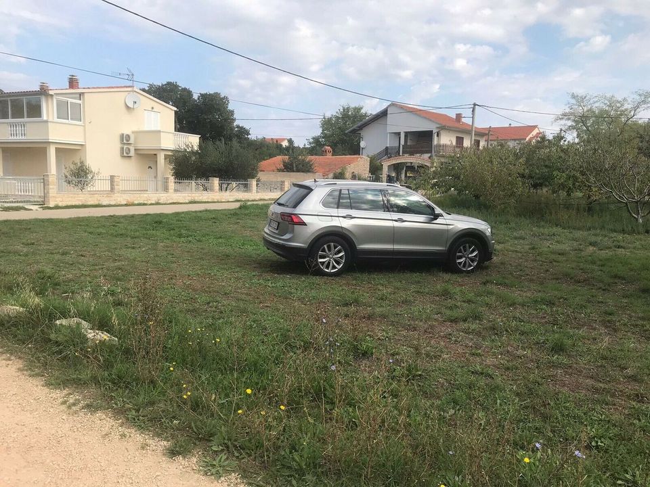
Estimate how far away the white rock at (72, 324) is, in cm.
480.9
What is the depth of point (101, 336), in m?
4.527
